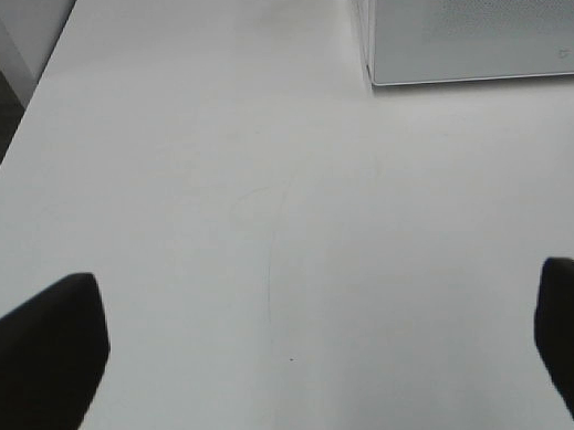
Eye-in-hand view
### How far apart sideways are the gripper tips and the microwave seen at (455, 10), and in what direction, in millimeters? A rough figure will do.
right 118

### the depth at the microwave, in millimeters? A rough figure will do. Leave out the unit.
464

